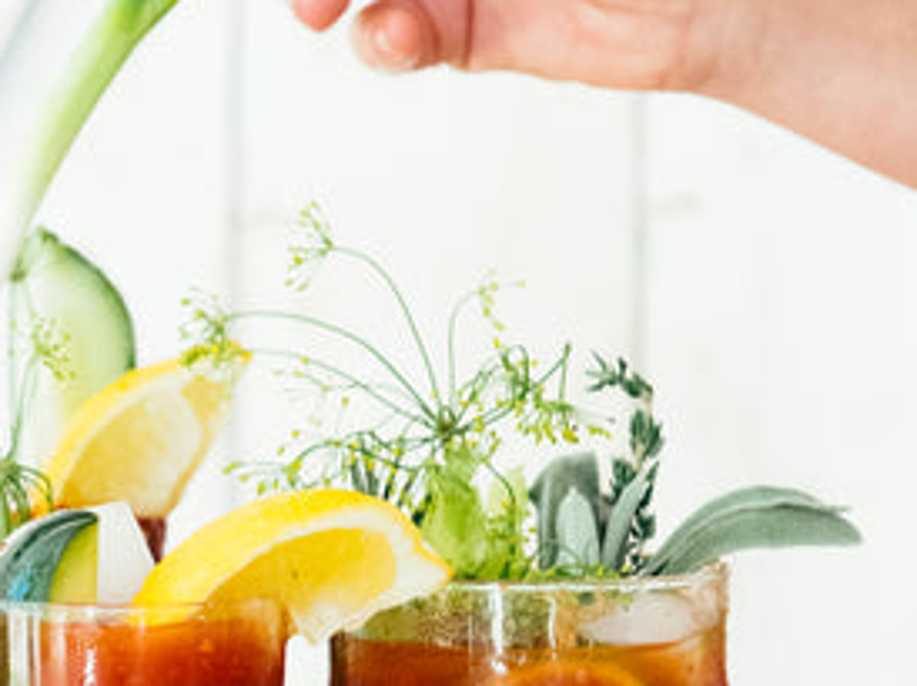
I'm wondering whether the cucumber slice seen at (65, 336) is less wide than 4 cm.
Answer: yes
